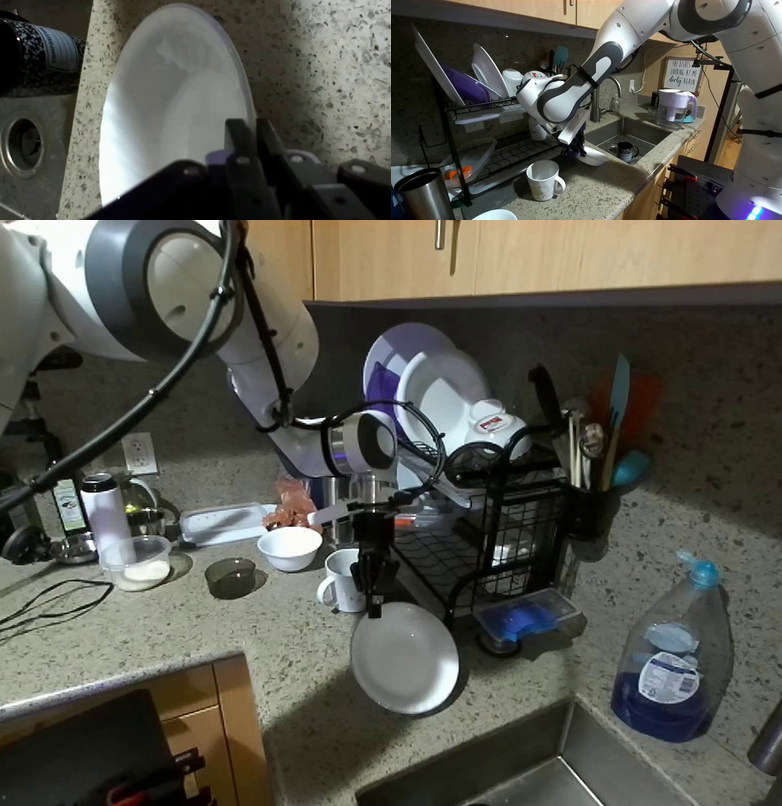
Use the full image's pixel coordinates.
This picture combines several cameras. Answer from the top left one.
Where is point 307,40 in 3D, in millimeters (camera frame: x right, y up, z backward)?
(73, 46, -246)

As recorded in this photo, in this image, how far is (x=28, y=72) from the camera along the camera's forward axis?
0.379 meters

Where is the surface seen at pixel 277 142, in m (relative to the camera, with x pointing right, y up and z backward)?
(0.032, -0.013, -0.147)

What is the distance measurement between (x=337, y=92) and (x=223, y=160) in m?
0.133

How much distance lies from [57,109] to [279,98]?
410mm

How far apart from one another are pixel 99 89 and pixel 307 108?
17.7 cm

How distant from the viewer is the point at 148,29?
0.230 metres

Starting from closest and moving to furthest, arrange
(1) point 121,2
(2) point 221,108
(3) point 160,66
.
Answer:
(2) point 221,108 < (3) point 160,66 < (1) point 121,2

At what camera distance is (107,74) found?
320mm

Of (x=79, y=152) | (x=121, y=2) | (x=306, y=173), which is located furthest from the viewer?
(x=79, y=152)

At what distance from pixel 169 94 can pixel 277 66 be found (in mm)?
77

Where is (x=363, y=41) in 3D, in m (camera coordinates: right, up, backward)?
(0.103, 0.042, -0.232)

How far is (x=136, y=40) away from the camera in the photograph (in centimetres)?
23.7

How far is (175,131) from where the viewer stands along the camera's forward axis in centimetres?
24.2

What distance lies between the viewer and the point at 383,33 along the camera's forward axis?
0.227m

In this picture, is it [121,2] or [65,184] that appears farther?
[65,184]

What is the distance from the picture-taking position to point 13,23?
382 mm

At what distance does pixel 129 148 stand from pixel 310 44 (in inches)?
5.50

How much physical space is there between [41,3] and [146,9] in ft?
1.115

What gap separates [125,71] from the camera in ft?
0.813

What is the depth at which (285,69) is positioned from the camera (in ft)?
0.829

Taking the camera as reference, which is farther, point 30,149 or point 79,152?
point 30,149
